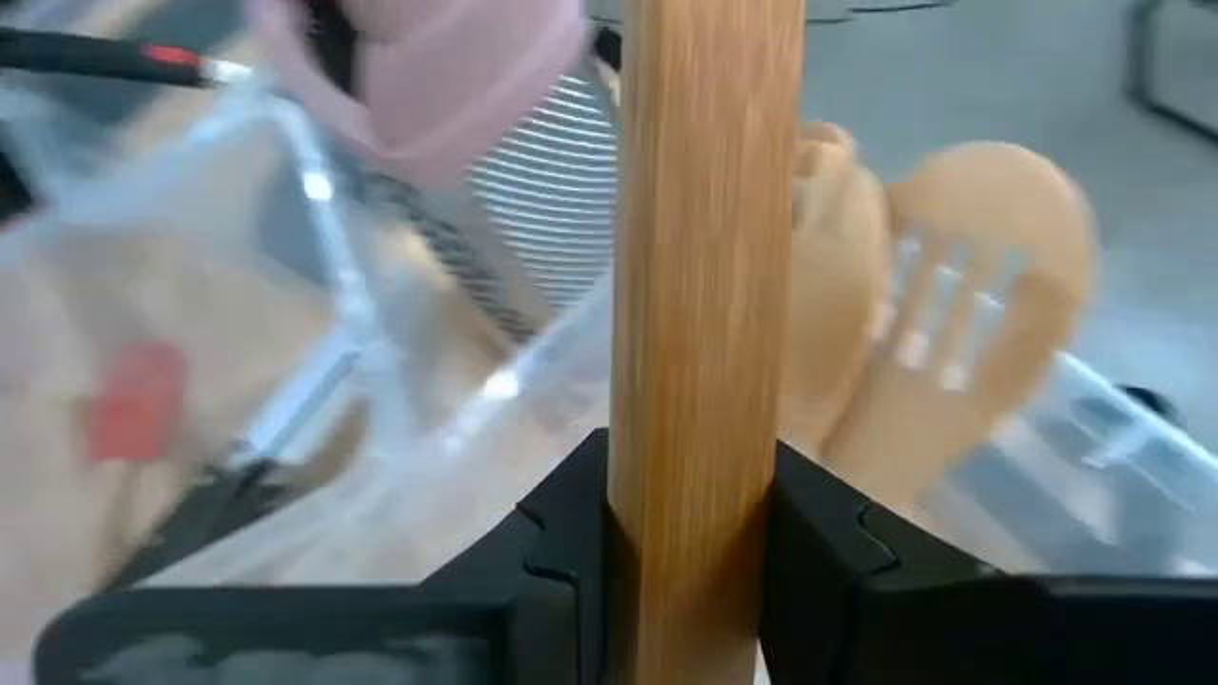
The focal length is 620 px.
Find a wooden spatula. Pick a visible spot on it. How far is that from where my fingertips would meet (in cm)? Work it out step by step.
Where the fingertips would meet: at (678, 446), depth: about 10.9 cm
Wooden spatula: at (992, 208), depth: about 15.9 cm
Forward = object depth - fingertip depth = 15.9 - 10.9 = 5.0 cm
Right of the fingertips: about 8.7 cm
Down from the fingertips: about -5.3 cm
Straight-line distance = sqrt(forward^2 + right^2 + down^2) = sqrt(5.0^2 + 8.7^2 + (-5.3)^2) = 11.3 cm
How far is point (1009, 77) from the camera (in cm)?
129.8
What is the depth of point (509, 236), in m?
0.216
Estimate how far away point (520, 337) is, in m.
0.312
